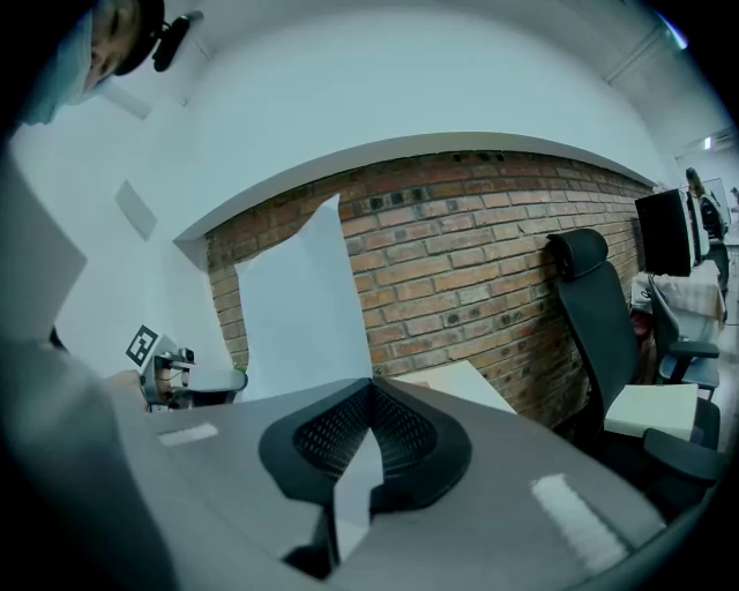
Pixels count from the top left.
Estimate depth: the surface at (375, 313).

Approximately 54.2 cm

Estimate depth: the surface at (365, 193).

Approximately 51.9 cm

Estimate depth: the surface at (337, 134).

Approximately 36.4 cm

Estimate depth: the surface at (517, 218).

Approximately 48.8 cm

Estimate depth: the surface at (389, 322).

Approximately 54.1 cm

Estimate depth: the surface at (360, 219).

Approximately 52.7 cm

